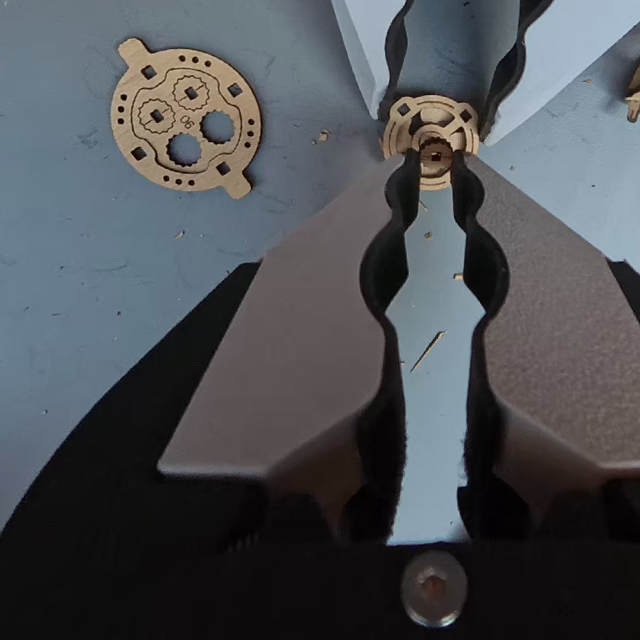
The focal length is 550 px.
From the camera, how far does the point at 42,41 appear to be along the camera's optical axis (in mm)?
161

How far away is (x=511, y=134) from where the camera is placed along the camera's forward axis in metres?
0.158

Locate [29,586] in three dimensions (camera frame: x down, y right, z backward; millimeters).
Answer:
(24, -26, -68)

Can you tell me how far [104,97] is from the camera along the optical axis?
0.166 metres

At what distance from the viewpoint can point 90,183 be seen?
178 millimetres

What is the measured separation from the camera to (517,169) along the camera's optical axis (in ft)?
0.534

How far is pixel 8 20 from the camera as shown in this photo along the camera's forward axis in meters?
0.160

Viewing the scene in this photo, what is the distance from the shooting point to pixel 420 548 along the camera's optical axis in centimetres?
5.8

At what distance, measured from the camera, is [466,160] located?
4.62 inches

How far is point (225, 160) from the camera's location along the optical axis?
16.7cm
